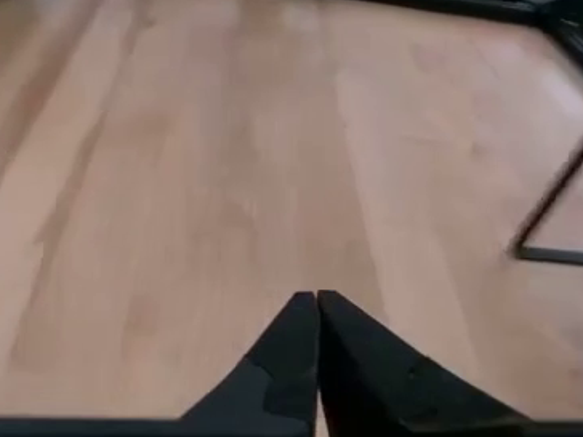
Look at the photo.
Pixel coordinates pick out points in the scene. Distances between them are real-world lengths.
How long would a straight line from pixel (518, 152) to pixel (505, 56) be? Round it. Straight line: 21 centimetres.
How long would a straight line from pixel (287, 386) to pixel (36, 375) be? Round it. Straight line: 20 centimetres.
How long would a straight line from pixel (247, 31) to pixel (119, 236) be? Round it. Straight line: 32 centimetres.
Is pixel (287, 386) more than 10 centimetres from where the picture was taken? no
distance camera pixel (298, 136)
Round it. I'd estimate 41 centimetres.
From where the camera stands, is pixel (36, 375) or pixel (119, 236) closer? Going with pixel (36, 375).
